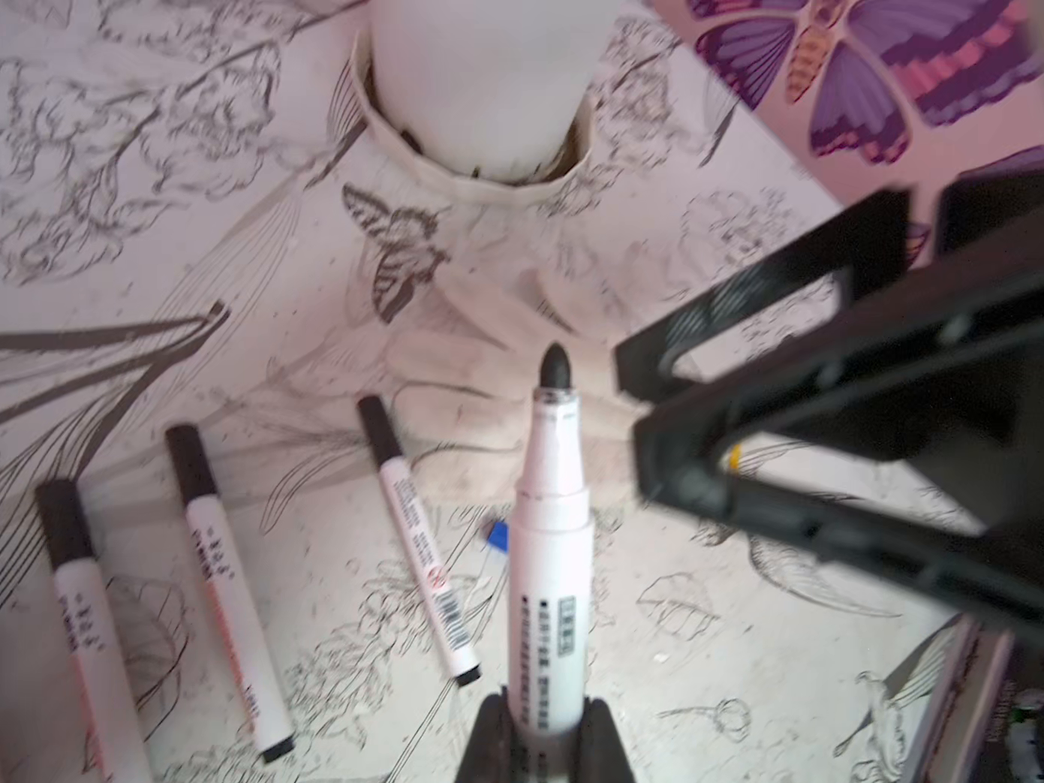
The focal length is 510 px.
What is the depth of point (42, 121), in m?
0.261
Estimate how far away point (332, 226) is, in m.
0.293
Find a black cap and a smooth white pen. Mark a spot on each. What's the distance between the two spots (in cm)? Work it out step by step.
Black cap: pixel (182, 436), depth ≈ 22.4 cm
Smooth white pen: pixel (407, 511), depth ≈ 24.0 cm
Gap in the image plane ≈ 10.1 cm
Depth gap = 24.0 − 22.4 = 1.6 cm
Distance = √(gap in the image plane² + depth gap²) = √(10.1² + 1.6²) = 10.2 cm
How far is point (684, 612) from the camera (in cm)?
27.9
